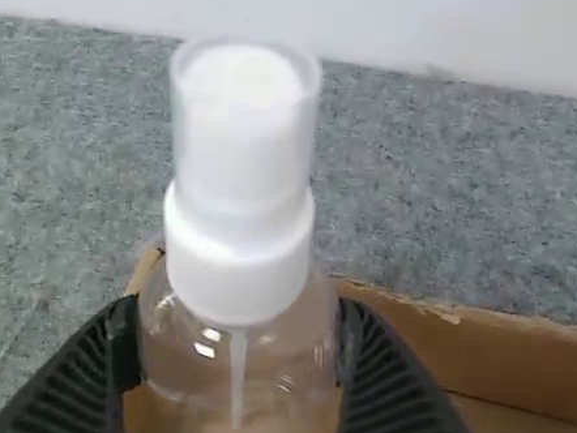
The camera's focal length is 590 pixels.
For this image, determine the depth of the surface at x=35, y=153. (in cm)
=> about 33.1 centimeters
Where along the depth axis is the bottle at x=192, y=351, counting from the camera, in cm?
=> about 12.2 centimeters
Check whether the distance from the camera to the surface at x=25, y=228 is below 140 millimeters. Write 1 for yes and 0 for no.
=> 0
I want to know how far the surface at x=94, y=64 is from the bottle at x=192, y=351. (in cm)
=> about 30.1 centimeters
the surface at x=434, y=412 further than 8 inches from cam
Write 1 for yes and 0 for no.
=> 0
